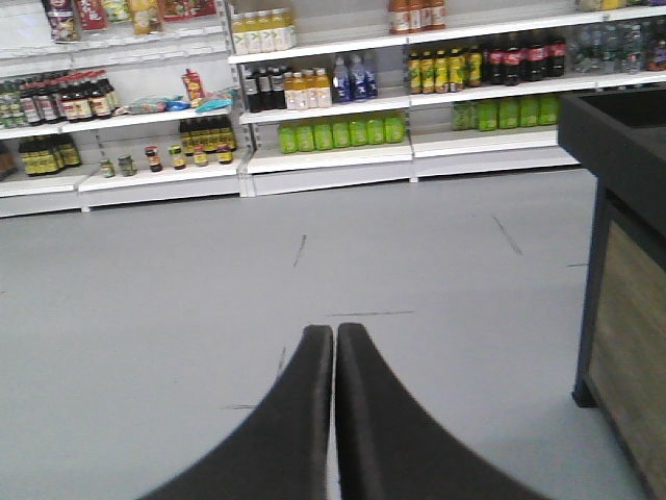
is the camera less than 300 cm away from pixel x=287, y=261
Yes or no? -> Yes.
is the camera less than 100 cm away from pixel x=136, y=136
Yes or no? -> No.
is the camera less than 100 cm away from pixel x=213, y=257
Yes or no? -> No.
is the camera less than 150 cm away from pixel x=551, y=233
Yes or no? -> No.
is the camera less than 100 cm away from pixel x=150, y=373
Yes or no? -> No.
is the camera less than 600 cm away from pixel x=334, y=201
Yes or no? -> Yes.
